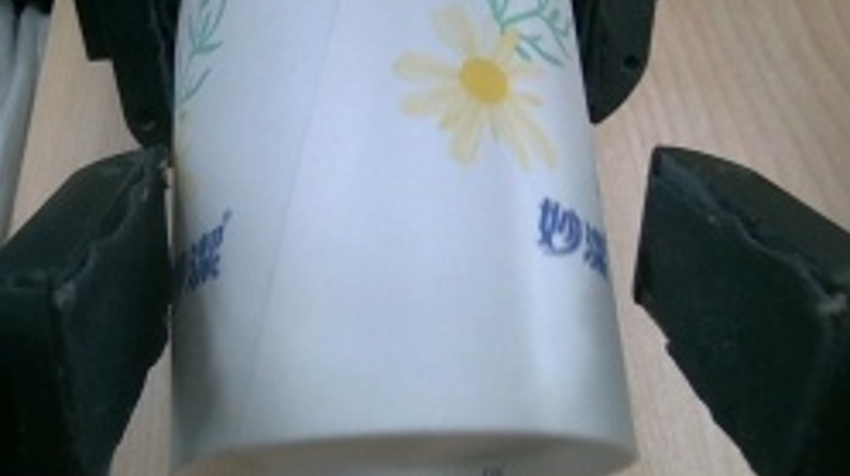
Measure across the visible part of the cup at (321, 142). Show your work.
Actual size ≈ 4.7 cm
Edge pixels: (176, 142), (591, 142)
Size in pixels = 591 - 176 = 415 px
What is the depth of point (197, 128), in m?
0.084
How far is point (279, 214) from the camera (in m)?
0.074
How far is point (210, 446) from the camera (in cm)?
7.2
